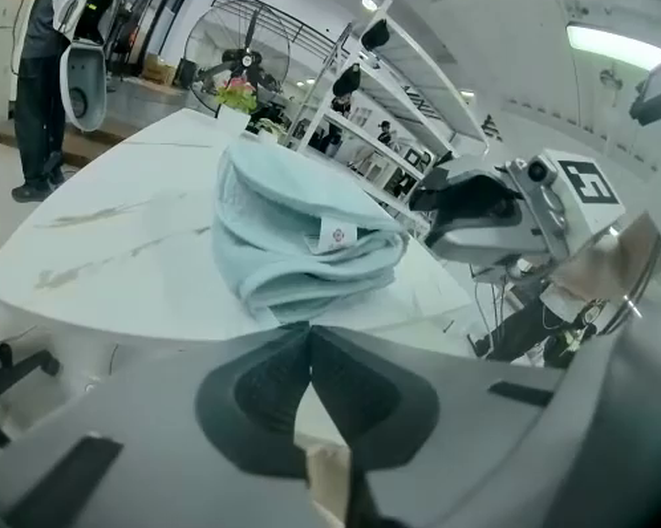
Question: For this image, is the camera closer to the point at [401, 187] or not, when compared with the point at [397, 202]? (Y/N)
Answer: N.

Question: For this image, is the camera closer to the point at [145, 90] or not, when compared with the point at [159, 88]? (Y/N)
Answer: Y.

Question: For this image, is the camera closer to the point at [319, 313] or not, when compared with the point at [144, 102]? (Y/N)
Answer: Y.

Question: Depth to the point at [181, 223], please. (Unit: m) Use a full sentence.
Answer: Along the camera's viewing axis, the point at [181, 223] is 0.14 m out.

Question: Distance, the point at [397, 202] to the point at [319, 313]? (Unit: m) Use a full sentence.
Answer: The segment joining the point at [397, 202] and the point at [319, 313] has a length of 2.30 m.

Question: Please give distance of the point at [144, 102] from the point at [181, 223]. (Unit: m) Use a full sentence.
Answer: The vector from the point at [144, 102] to the point at [181, 223] has a length of 3.20 m.

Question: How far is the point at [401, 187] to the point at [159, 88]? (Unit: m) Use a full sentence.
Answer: A string stretched from the point at [401, 187] to the point at [159, 88] would measure 5.04 m.

